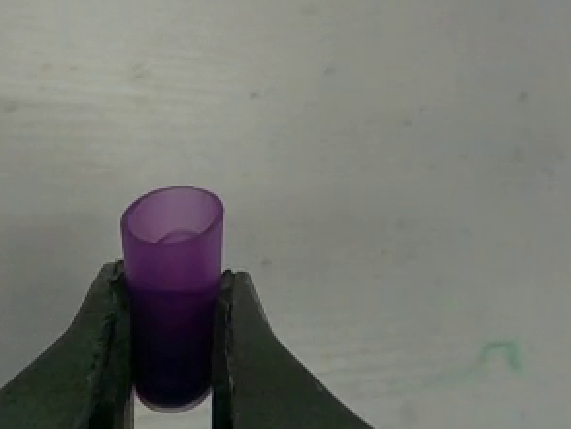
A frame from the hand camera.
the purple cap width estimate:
1.4 cm.
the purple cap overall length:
3.8 cm.
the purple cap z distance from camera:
13.2 cm.
